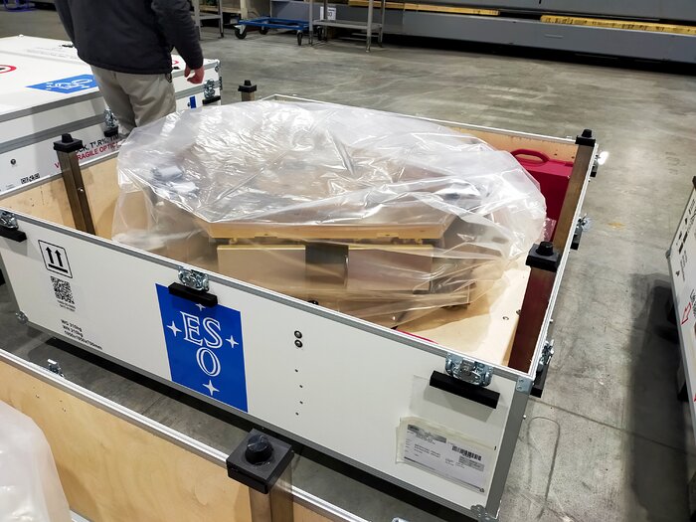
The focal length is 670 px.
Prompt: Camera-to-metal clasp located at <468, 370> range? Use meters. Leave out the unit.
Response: 1.8

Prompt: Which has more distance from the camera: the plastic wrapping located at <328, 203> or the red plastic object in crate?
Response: red plastic object in crate

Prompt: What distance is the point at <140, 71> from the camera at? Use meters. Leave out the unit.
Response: 3.1

